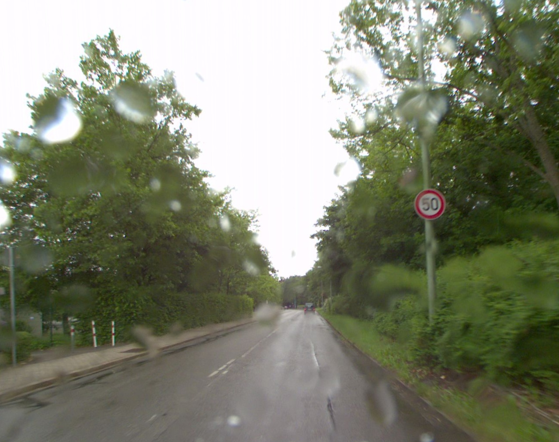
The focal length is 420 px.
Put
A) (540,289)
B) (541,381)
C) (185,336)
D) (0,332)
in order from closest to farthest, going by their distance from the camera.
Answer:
(540,289), (541,381), (0,332), (185,336)

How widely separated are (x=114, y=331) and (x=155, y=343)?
5.85 ft

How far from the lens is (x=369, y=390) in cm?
710

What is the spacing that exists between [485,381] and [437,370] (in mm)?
1507

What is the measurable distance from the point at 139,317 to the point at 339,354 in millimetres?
10950

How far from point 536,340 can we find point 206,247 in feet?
74.7

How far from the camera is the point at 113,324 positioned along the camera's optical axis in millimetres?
17414

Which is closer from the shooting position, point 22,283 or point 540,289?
point 540,289

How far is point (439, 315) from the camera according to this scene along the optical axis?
7751mm

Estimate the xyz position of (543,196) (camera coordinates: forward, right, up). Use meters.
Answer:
(16.40, 10.07, 0.84)

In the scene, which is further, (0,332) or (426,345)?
(0,332)

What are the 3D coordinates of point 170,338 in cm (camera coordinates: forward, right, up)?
(1922, -509, -542)

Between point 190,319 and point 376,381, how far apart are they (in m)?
20.7

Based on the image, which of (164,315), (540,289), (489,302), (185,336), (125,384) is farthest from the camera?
(164,315)

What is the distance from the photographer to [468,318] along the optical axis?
633 cm

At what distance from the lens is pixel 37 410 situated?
6.28m

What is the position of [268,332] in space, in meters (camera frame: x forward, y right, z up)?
(21.62, -0.62, -5.80)

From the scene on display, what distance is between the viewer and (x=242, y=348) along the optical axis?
14.4m

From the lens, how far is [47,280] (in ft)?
68.3

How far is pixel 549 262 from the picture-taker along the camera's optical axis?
15.5 ft

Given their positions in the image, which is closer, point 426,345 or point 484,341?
point 484,341

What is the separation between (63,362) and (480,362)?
1092 centimetres

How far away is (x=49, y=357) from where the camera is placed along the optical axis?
12.9 m
